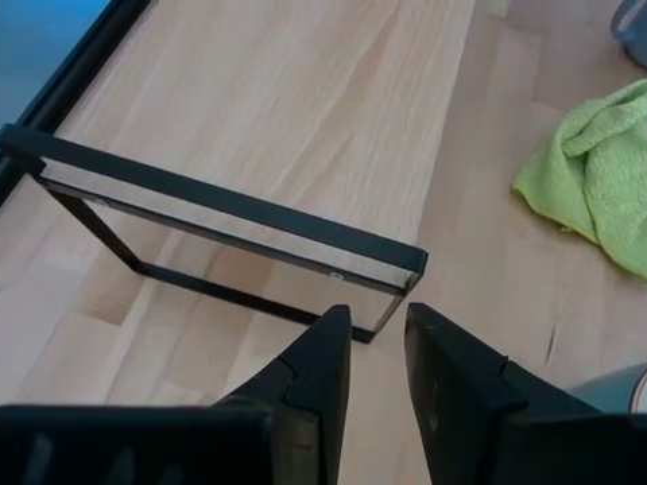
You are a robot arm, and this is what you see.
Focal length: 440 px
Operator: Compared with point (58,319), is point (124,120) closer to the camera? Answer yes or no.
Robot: yes
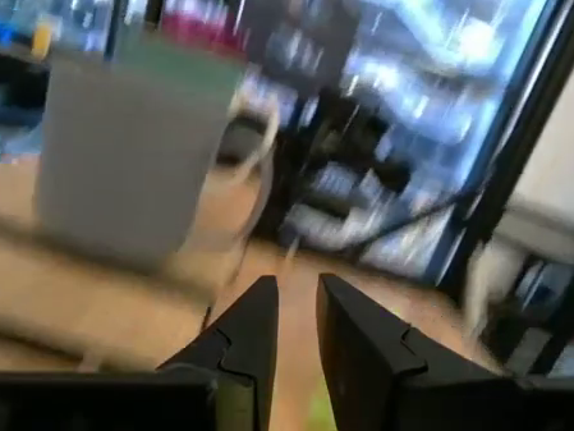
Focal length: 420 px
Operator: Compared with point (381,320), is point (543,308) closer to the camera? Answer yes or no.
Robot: no
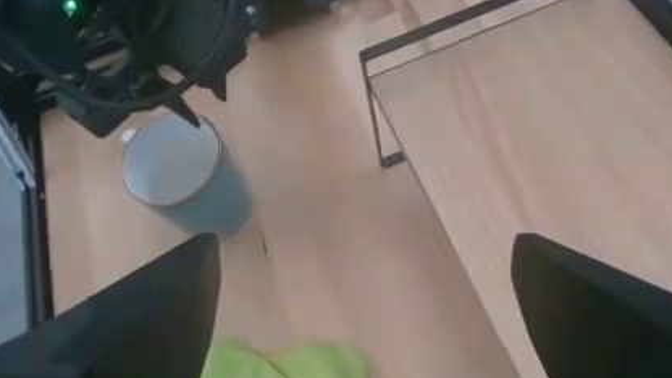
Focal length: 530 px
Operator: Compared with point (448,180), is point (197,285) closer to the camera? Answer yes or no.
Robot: yes
